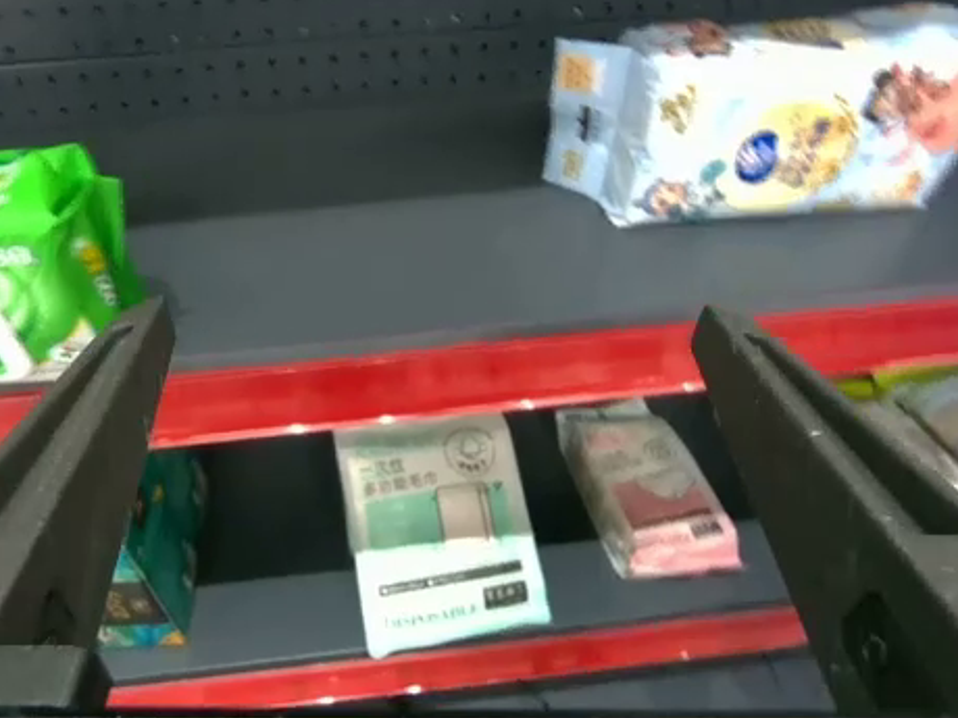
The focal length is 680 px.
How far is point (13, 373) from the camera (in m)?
0.339
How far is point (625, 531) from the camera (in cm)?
68.1
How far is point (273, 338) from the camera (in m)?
0.365
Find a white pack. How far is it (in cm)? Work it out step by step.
Pixel: (784, 115)
Edges: (780, 22), (794, 210)
Size in pixels = sqrt((794 - 780)**2 + (210 - 22)**2) = 189 px
Physical size ~ 10.9 cm
Distance from the camera = focal length * physical size / size in pixels = 680 * 10.9 / 189 = 39.2 cm
